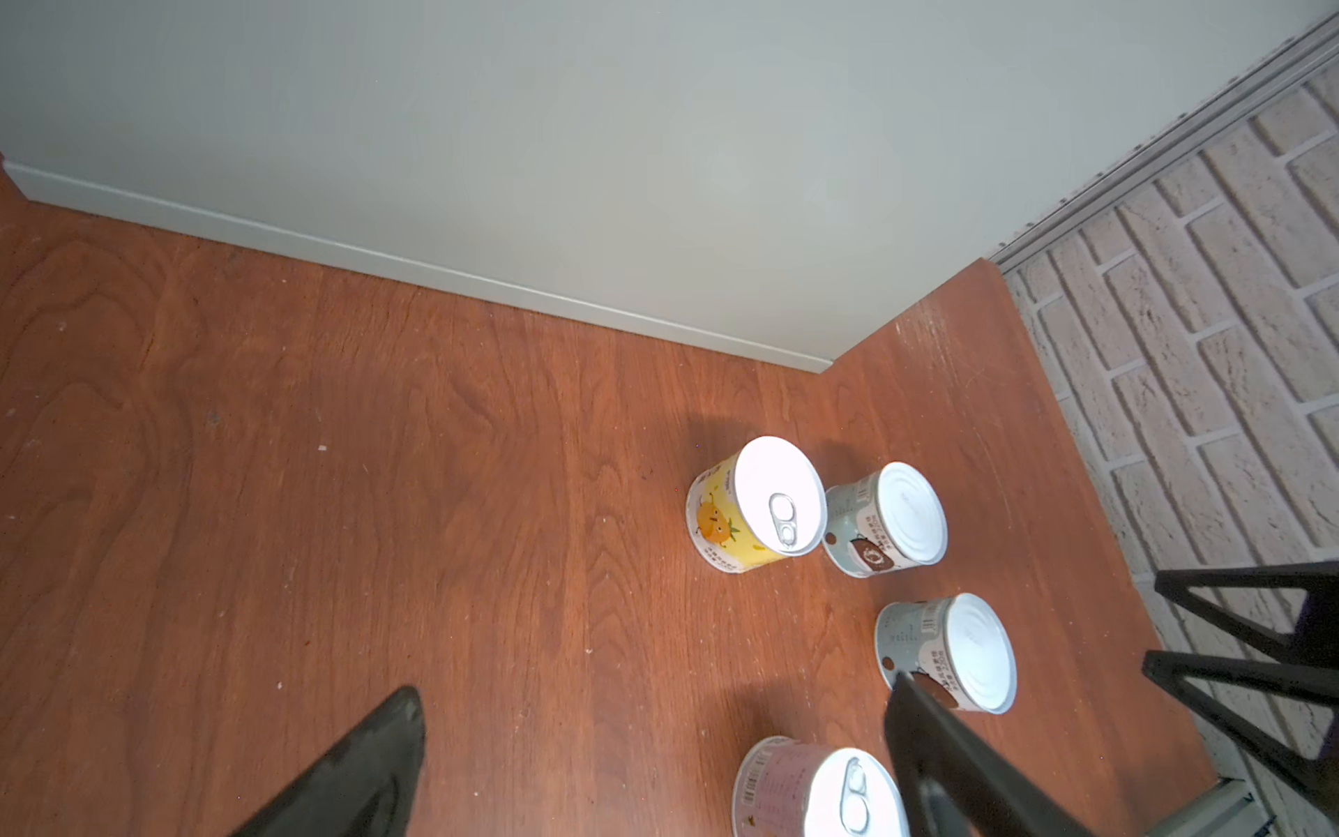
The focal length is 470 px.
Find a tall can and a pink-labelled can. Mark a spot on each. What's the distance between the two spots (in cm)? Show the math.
Tall can: at (755, 507), depth ≈ 29.4 cm
Pink-labelled can: at (806, 789), depth ≈ 24.4 cm
Difference across the image ≈ 13.0 cm
Depth difference = 29.4 - 24.4 = 5.0 cm
Straight-line distance = √(difference across the image² + depth difference²) = √(13.0² + 5.0²) = 13.9 cm
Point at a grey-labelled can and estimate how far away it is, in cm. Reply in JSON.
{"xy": [946, 637], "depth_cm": 33.0}
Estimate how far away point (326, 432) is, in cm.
25.6
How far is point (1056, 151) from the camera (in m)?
0.263
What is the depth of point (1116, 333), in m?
0.698
